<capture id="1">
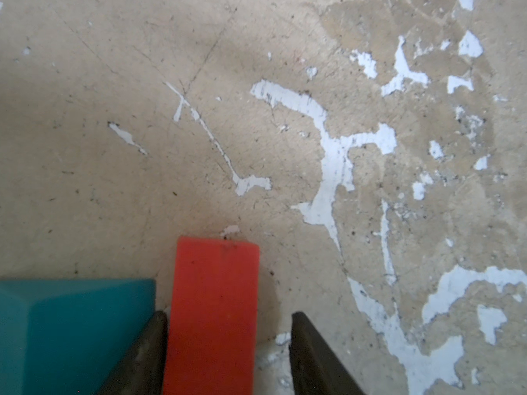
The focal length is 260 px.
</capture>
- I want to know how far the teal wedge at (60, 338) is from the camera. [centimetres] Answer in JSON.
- {"value_cm": 6.9}
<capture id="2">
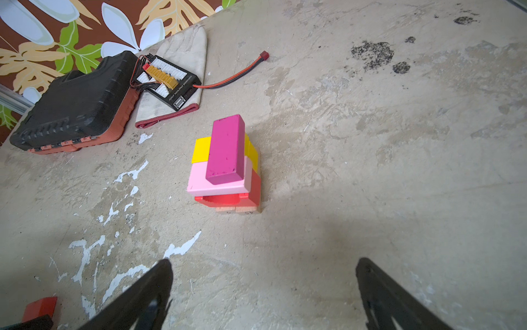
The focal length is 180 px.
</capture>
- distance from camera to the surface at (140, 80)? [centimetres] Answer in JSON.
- {"value_cm": 36.2}
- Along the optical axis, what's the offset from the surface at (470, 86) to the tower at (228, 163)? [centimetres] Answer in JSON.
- {"value_cm": -3.9}
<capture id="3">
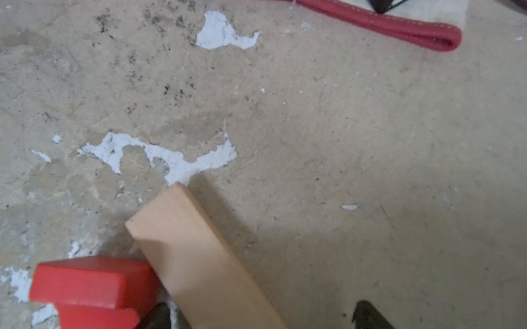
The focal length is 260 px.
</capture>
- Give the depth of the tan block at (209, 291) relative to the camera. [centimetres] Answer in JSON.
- {"value_cm": 9.3}
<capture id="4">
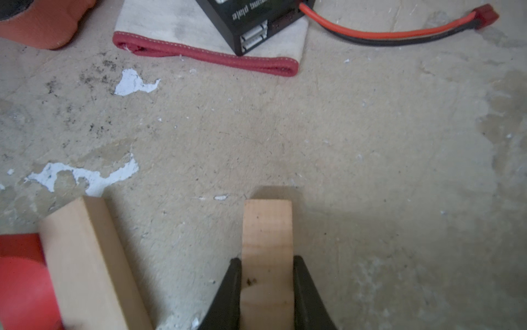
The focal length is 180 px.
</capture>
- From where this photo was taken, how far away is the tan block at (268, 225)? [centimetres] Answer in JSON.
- {"value_cm": 9.6}
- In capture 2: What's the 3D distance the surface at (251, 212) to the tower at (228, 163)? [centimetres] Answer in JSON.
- {"value_cm": 7.3}
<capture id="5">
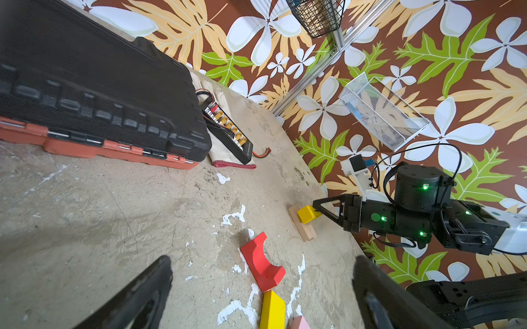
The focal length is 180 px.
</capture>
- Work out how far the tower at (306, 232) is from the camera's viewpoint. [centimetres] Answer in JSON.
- {"value_cm": 40.8}
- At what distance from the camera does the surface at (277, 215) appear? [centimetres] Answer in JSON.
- {"value_cm": 38.8}
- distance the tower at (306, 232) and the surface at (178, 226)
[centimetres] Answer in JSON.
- {"value_cm": 28.5}
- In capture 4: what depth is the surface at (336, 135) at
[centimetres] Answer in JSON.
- {"value_cm": 11.8}
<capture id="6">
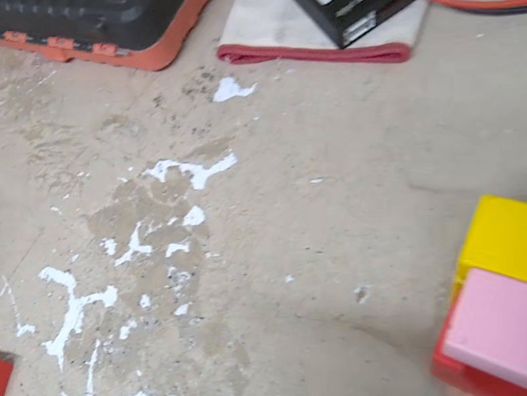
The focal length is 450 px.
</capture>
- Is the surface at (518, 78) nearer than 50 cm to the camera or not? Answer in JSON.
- {"value": true}
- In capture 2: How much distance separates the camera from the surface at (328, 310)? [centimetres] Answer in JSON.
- {"value_cm": 15.3}
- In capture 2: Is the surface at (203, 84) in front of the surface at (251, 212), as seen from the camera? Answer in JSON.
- {"value": false}
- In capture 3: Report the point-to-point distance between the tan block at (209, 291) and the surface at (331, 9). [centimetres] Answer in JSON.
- {"value_cm": 13.2}
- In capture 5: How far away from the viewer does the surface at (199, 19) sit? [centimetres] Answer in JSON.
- {"value_cm": 44.9}
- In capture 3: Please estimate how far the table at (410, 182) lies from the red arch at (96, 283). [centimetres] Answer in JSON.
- {"value_cm": 12.7}
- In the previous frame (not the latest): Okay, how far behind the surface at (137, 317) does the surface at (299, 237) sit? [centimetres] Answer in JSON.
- {"value_cm": 32.5}
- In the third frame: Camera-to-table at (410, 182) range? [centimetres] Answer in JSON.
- {"value_cm": 11.7}
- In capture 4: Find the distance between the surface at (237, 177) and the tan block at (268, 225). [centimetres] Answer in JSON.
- {"value_cm": 3.3}
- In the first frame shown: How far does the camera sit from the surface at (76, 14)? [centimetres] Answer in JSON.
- {"value_cm": 9.4}
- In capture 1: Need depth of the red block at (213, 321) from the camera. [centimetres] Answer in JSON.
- {"value_cm": 8.7}
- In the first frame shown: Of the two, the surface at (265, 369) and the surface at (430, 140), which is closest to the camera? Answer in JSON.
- {"value": "surface at (265, 369)"}
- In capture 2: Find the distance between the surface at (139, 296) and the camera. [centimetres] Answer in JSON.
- {"value_cm": 7.3}
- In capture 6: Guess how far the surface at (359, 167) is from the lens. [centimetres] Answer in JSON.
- {"value_cm": 28.0}
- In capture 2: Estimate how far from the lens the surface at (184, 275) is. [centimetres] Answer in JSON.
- {"value_cm": 20.4}
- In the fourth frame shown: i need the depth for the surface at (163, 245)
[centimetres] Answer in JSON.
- {"value_cm": 10.5}
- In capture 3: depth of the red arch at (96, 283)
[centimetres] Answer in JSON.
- {"value_cm": 7.7}
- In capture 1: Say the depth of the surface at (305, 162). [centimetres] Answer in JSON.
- {"value_cm": 11.9}
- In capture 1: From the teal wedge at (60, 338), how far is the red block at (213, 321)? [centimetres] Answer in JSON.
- {"value_cm": 4.4}
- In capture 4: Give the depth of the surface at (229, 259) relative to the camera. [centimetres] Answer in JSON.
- {"value_cm": 10.2}
